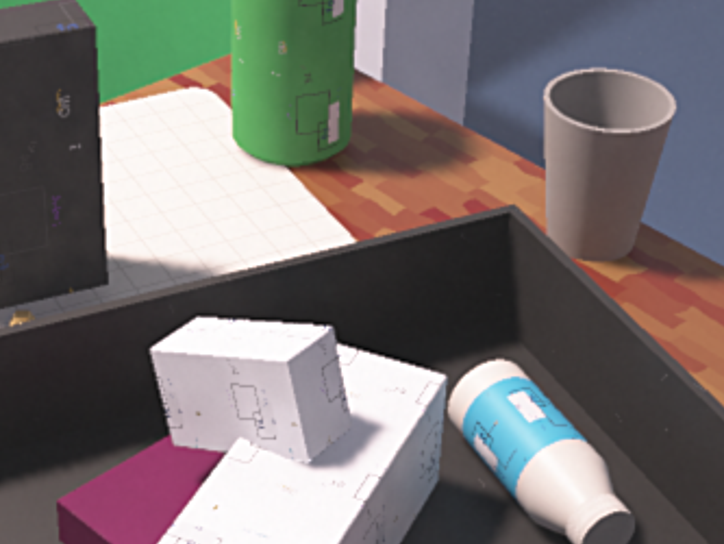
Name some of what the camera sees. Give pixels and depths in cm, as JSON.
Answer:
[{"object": "box", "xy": [253, 386], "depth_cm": 80.5}, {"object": "cup", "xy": [601, 162], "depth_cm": 103.6}]

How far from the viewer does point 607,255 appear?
3.551ft

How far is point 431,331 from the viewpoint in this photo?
1.01 metres

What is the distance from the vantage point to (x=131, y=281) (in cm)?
104.6

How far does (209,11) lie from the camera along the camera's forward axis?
89.76 inches

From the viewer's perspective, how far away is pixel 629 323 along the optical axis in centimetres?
90.4

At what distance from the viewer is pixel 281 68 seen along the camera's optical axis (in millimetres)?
1115

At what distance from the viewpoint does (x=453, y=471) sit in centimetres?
91.4

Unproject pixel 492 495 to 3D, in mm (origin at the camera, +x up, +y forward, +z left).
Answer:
(-112, 901, -65)

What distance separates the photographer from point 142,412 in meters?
0.94

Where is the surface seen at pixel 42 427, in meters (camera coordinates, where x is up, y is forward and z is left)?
(-0.080, 0.915, 0.164)
